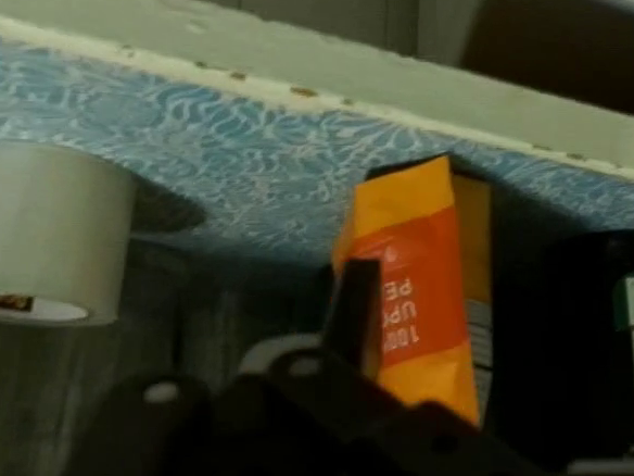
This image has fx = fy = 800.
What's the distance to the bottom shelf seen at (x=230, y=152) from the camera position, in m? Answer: About 0.267m
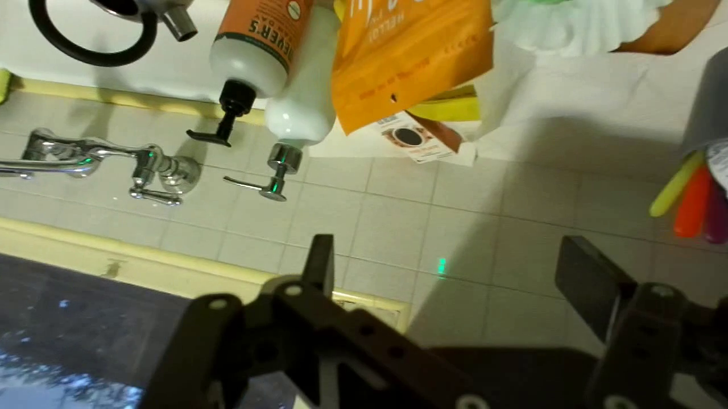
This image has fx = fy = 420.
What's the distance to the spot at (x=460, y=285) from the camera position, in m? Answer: About 0.633m
